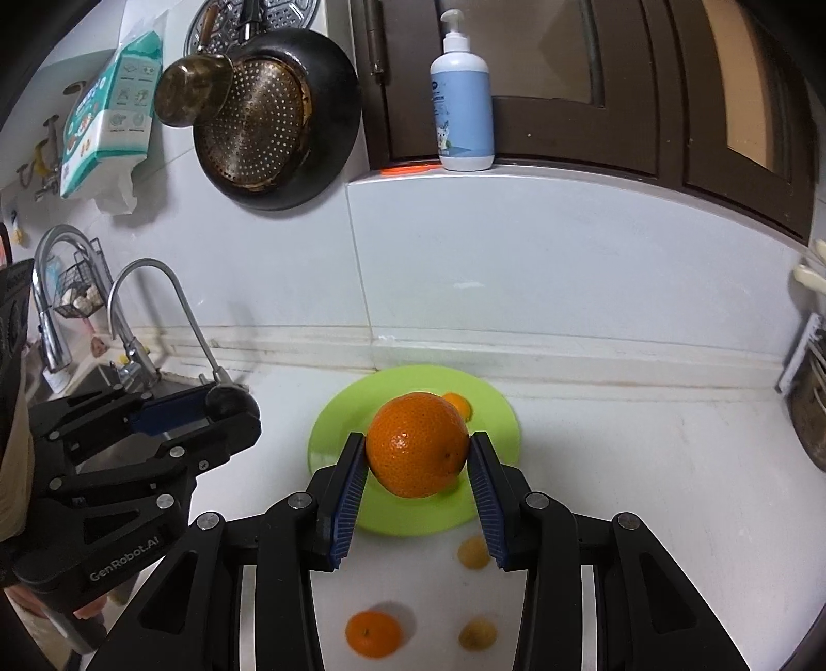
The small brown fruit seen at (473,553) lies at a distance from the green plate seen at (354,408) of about twenty-one centimetres.
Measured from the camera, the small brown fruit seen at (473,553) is twenty-one centimetres away.
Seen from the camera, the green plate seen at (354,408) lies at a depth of thirty-six centimetres.
